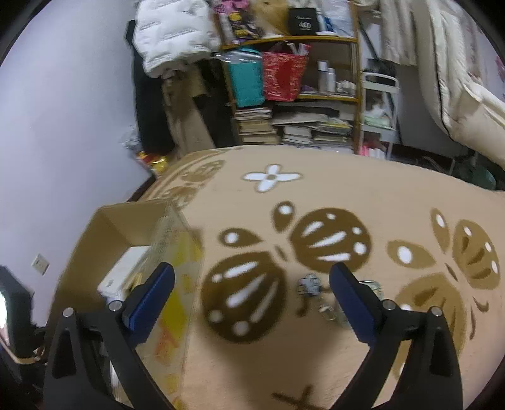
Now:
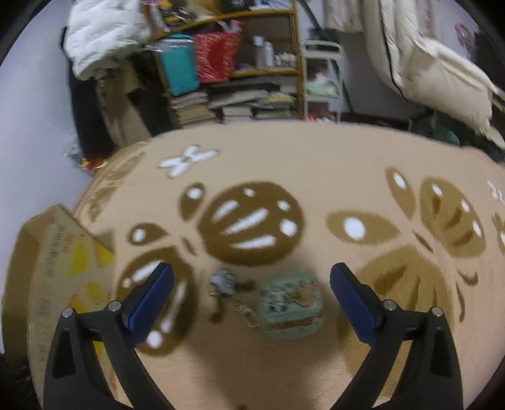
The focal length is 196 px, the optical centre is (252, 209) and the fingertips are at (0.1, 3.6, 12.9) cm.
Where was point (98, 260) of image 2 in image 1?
[192, 255]
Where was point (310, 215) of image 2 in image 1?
[375, 241]
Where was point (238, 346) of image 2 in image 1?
[316, 335]
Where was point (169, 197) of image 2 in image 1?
[261, 209]
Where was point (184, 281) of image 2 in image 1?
[277, 281]
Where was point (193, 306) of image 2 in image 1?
[282, 302]
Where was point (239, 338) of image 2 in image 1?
[317, 328]
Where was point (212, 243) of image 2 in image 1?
[302, 253]
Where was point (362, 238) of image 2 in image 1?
[409, 263]
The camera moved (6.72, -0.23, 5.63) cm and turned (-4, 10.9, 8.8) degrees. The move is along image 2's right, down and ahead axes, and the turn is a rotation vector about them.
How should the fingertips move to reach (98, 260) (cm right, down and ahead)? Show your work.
In image 1: (192, 255)
Lens distortion: too large to triangulate
Depth by eye: about 16.8 cm
Right of the camera: about -17.8 cm
Down from the camera: about 5.9 cm
From the fingertips = (right, down, depth) - fingertips = (-17.8, 5.9, 16.8) - (0.1, 3.6, 12.9) = (-17.9, 2.3, 3.9) cm
Between the fingers? no
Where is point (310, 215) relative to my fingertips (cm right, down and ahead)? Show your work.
In image 1: (375, 241)
Lens distortion: too large to triangulate
Depth by eye: about 21.1 cm
Right of the camera: about 6.4 cm
Down from the camera: about 0.7 cm
From the fingertips = (right, down, depth) - fingertips = (6.4, 0.7, 21.1) - (0.1, 3.6, 12.9) = (6.3, -2.9, 8.2) cm
Between the fingers? no
